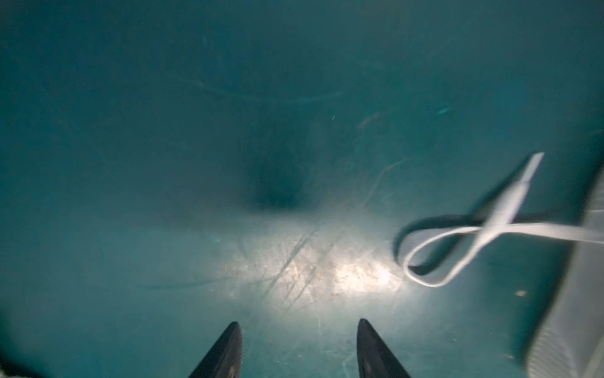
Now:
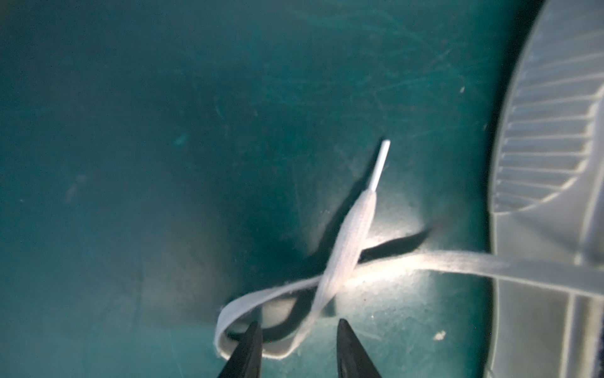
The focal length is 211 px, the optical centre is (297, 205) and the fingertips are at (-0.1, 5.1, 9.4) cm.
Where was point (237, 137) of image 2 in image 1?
[471, 120]
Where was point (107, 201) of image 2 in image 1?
[381, 134]
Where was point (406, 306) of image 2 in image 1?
[511, 265]
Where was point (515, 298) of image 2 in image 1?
[591, 271]
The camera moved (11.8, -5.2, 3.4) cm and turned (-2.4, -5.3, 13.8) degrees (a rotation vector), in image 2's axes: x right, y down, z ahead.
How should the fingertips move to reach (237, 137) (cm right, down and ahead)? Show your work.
Same point in image 1: (471, 120)
Lens distortion: small
With the camera's turn undone = (471, 120) rotated by (2.4, 5.3, -13.8) degrees = (481, 56)
Shift in x = 481 - 237 = 244 px
Pixels from centre = 481 - 297 = 184 px
Depth = (focal length * move right - pixels from centre * move ahead) / shift = (211 * 11.8 - 184 * 3.4) / 244 = (2489.8 - 625.6) / 244 = 1864.2 / 244 = 7.6 cm
Right of the camera ~ -2.2 cm
Down from the camera ~ -2.3 cm
From the fingertips = (right, down, depth) - fingertips = (-2.2, -2.3, 7.6) - (-0.1, 5.1, 9.4) = (-2.1, -7.4, -1.8) cm
Would closing now pinch that exact spot? no
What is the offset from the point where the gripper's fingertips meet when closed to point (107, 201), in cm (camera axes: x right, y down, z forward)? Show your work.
Same point in image 1: (381, 134)
Lens distortion: small
With the camera's turn undone = (381, 134) rotated by (2.4, 5.3, -13.8) degrees = (384, 100)
Shift in x = 384 - 107 = 277 px
Pixels from centre = 384 - 297 = 87 px
Depth = (focal length * move right - pixels from centre * move ahead) / shift = (211 * 11.8 - 87 * 3.4) / 277 = (2489.8 - 295.8) / 277 = 2194 / 277 = 7.9 cm
Right of the camera = (x - centre x) * depth / focal length = (107 - 297) * 7.9 / 211 = -7.1 cm
Down from the camera = (y - centre y) * depth / focal length = (201 - 205) * 7.9 / 211 = -0.1 cm
From the fingertips = (right, down, depth) - fingertips = (-7.1, -0.1, 7.9) - (-0.1, 5.1, 9.4) = (-7.0, -5.2, -1.5) cm
Would closing now pinch that exact spot? no
